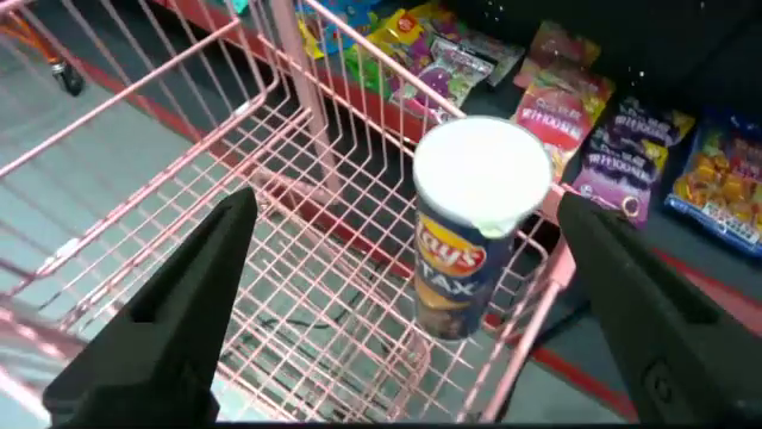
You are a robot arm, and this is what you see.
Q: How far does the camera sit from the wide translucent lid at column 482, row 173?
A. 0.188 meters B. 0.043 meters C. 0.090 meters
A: A
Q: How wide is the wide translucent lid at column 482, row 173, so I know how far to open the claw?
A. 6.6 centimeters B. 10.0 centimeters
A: A
